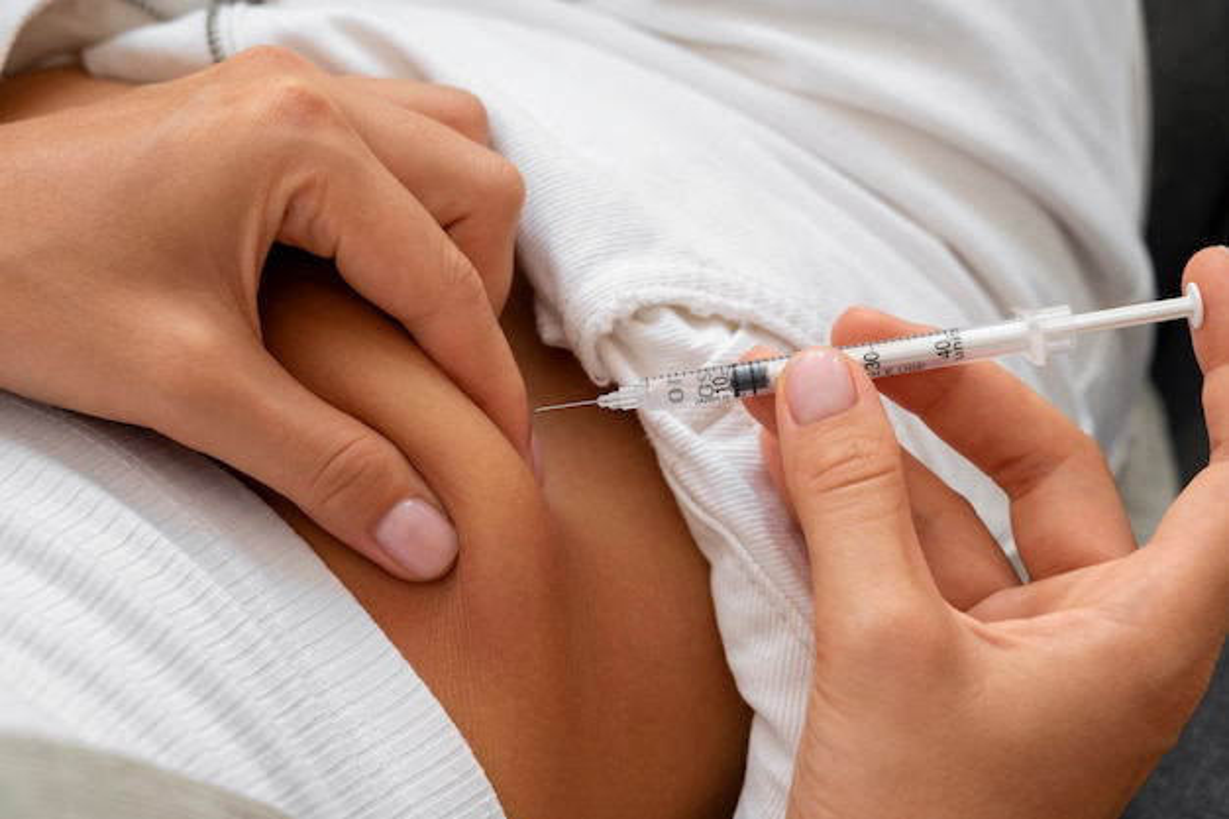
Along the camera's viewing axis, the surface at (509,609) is 26.3 centimeters out.
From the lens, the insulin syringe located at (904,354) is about 27.6 centimeters away.
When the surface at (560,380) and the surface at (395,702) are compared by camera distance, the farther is the surface at (560,380).
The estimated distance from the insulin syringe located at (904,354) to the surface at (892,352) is 0.2 centimeters.
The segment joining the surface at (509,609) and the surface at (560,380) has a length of 5.4 centimeters.
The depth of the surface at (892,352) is 27.6 centimeters.
